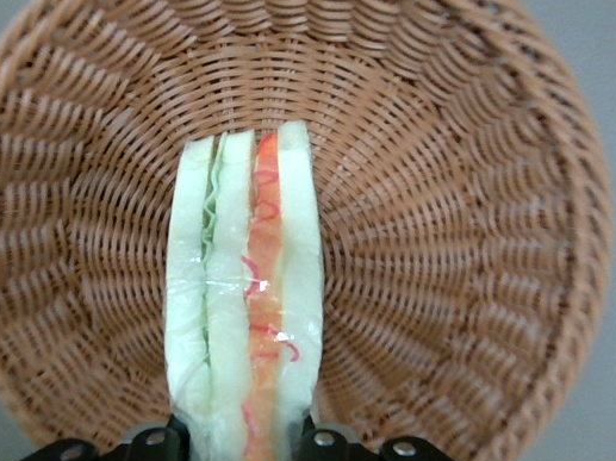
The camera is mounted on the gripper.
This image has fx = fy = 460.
depth order the basket at (470, 200) vs the sandwich at (246, 319) - farther = basket
the sandwich at (246, 319) to the basket at (470, 200) dist (centimeters) = 15
direct distance point (196, 230)–point (43, 27) (centimeters) = 11
farther from lens, point (442, 437) or point (305, 153) = point (442, 437)
depth at point (43, 27) (centimeters) = 18
